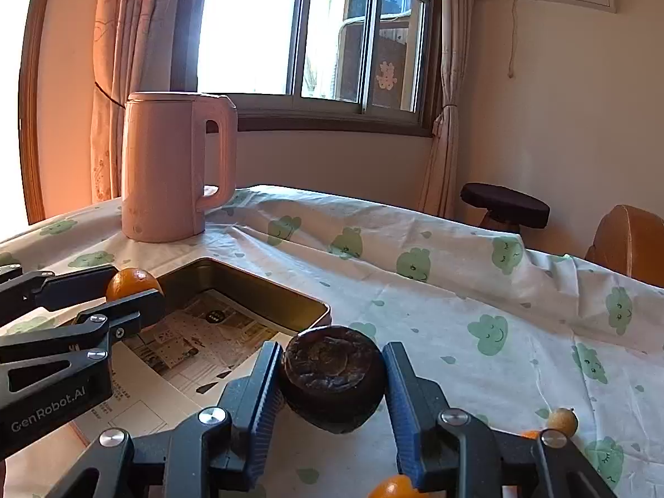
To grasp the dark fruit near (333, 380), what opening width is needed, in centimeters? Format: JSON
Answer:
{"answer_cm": 3}
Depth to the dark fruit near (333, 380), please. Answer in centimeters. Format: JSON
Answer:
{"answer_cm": 10}
